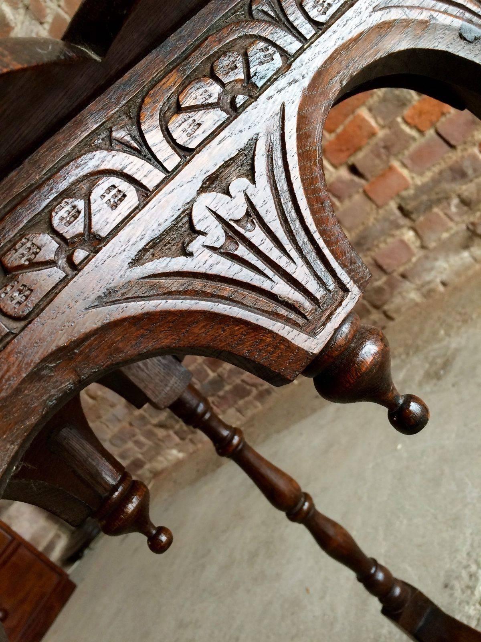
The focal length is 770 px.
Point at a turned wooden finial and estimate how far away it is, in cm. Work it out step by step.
Position in the image: (365, 374)
Edge pixels: (329, 341), (421, 428)
Size in pixels = sqrt((421 - 329)^2 + (428 - 341)^2) = 127 px
Physical size ≈ 7.0 cm
Distance from the camera = focal length * physical size / size in pixels = 770 * 7.0 / 127 = 42.4 cm
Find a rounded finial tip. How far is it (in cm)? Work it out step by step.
Position in the image: (409, 415)
Edge pixels: (396, 428), (423, 402)
Size in pixels = sqrt((423 - 396)^2 + (428 - 402)^2) = 37 px
Physical size ≈ 2.2 cm
Distance from the camera = focal length * physical size / size in pixels = 770 * 2.2 / 37 = 45.8 cm
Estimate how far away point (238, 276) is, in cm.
40.2
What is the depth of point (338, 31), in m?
0.435
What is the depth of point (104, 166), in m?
0.398
